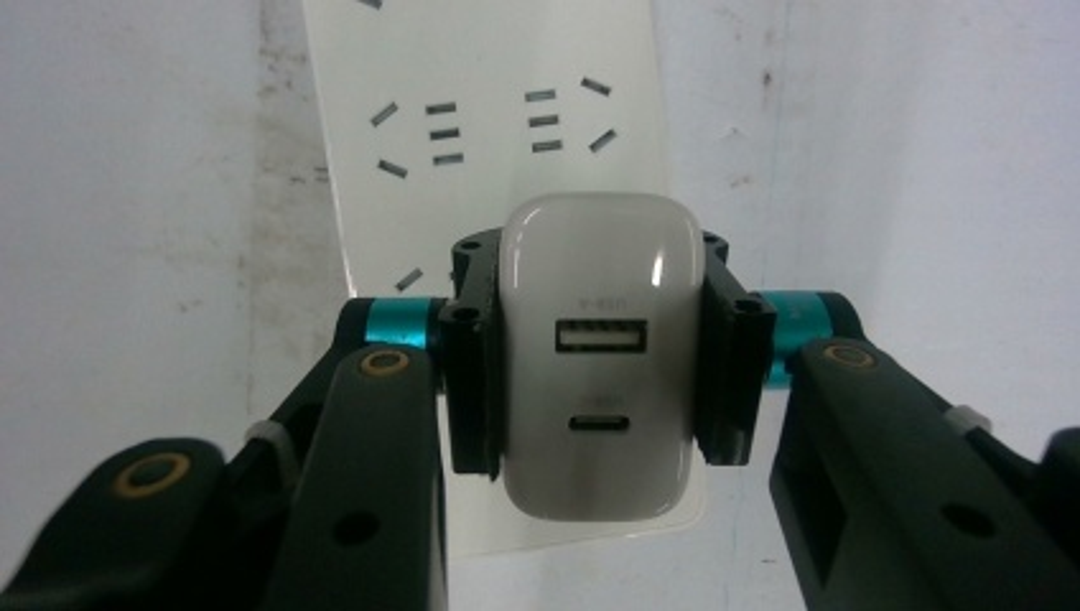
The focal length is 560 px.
Edge to edge, how wide is the white USB charger at [604, 347]? (Unit: meters) Format: JSON
Answer:
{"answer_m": 0.033}
Give the true size of the white USB charger at [604, 347] along its longest axis. (Unit: meters) Format: JSON
Answer:
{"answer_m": 0.060}
Estimate the camera's range to the white USB charger at [604, 347]. (Unit: meters) Format: JSON
Answer:
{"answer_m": 0.097}
